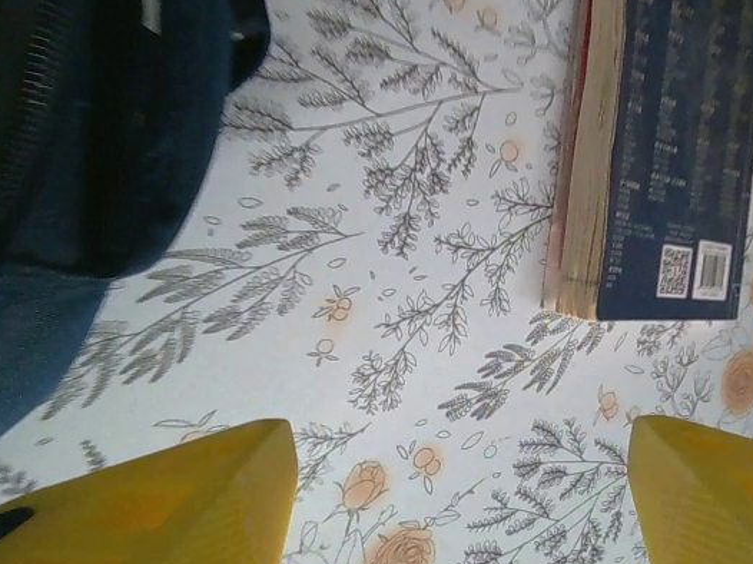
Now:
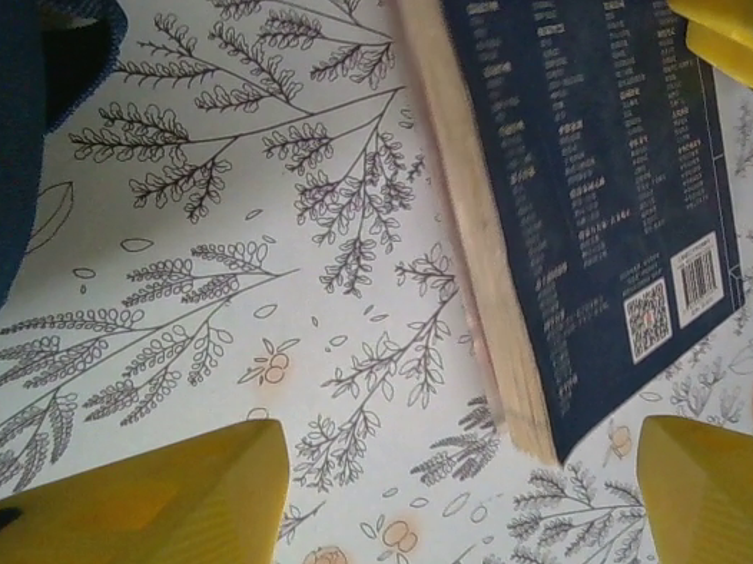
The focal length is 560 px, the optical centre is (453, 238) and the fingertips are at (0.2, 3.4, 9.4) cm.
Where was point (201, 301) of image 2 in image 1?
[291, 250]
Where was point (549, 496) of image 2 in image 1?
[547, 444]
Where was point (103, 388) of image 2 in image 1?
[218, 309]
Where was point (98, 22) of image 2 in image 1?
[248, 38]
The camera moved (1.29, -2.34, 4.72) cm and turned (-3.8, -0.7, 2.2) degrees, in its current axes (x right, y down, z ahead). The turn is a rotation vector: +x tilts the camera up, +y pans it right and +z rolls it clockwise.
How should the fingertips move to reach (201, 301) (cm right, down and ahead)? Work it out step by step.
Match in image 1: (291, 250)
Lens distortion: small
With the camera's turn undone = (291, 250) rotated by (3.8, 0.7, -2.2) degrees = (298, 219)
Shift in x = 298 - 201 = 97 px
Pixels from centre = 298 - 453 = -155 px
Depth = (focal length * move right - pixels from centre * move ahead) / shift = (560 * 1.29 - (-155) * 4.72) / 97 = (722.4 - (-731.6)) / 97 = 1454 / 97 = 15.0 cm
Right of the camera = (x - centre x) * depth / focal length = (201 - 453) * 15.0 / 560 = -6.8 cm
Down from the camera = (y - centre y) * depth / focal length = (301 - 238) * 15.0 / 560 = 1.7 cm
From the fingertips = (right, down, depth) - fingertips = (-6.8, 1.7, 15.0) - (0.2, 3.4, 9.4) = (-7.0, -1.7, 5.6) cm
Between the fingers? no
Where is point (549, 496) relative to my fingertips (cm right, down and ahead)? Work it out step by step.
Match in image 1: (547, 444)
Lens distortion: small
With the camera's turn undone = (547, 444) rotated by (3.8, 0.7, -2.2) degrees = (559, 399)
Shift in y = 399 - 496 = -97 px
Pixels from centre = 399 - 238 = 161 px
Depth = (focal length * move down - pixels from centre * move ahead) / shift = (560 * (-2.34) - 161 * 4.72) / (-97) = (-1310.4 - 759.92) / (-97) = -2070.32 / (-97) = 21.3 cm
Right of the camera = (x - centre x) * depth / focal length = (549 - 453) * 21.3 / 560 = 3.7 cm
Down from the camera = (y - centre y) * depth / focal length = (496 - 238) * 21.3 / 560 = 9.8 cm
From the fingertips = (right, down, depth) - fingertips = (3.7, 9.8, 21.3) - (0.2, 3.4, 9.4) = (3.5, 6.4, 11.9) cm
Between the fingers? no
